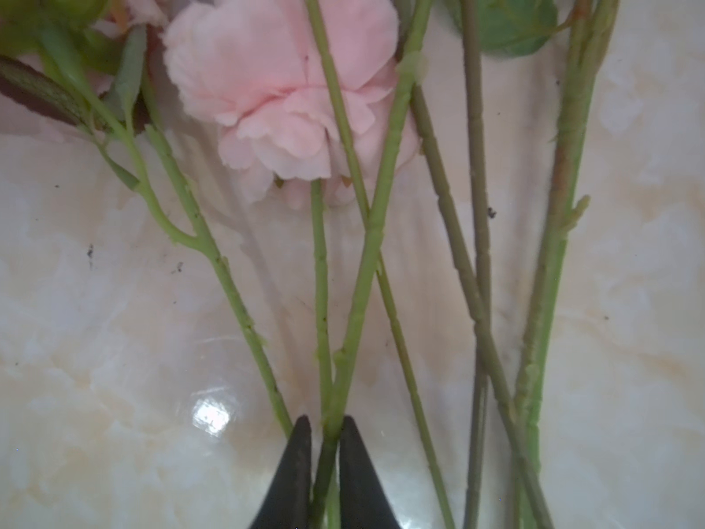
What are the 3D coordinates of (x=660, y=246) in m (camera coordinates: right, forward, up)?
(0.115, 0.124, 0.006)

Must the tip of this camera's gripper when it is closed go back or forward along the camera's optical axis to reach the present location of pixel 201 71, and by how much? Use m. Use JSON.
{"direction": "back", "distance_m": 0.022}

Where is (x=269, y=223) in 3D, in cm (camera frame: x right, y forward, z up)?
(-3.3, 11.2, 1.5)

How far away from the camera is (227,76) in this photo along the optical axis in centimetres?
7.3

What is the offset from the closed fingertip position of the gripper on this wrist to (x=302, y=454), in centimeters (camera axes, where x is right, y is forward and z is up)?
(-0.2, -1.9, 0.6)

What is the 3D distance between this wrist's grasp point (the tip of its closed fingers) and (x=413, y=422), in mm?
39

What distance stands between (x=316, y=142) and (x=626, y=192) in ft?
0.398

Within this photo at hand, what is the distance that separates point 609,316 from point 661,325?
19 mm

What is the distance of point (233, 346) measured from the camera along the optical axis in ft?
0.358

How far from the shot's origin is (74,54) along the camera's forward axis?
0.271ft

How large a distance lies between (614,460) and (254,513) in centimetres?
13.5

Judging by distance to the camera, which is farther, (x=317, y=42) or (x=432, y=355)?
(x=432, y=355)

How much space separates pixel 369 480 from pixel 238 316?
69 millimetres

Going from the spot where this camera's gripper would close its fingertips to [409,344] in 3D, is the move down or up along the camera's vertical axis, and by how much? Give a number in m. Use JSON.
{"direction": "up", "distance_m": 0.023}

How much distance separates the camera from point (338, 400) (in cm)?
8.7

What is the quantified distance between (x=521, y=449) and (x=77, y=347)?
0.170 metres

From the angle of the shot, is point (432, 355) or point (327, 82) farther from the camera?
point (432, 355)

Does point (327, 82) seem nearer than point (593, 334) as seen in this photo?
Yes

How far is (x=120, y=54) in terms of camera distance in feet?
0.301

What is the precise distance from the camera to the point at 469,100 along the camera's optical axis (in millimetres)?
119

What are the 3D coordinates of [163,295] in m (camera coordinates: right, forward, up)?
(-0.074, 0.108, -0.011)

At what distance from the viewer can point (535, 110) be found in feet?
0.398

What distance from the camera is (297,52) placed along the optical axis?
0.077m

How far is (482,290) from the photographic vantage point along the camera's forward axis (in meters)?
0.117

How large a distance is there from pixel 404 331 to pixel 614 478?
0.302 ft
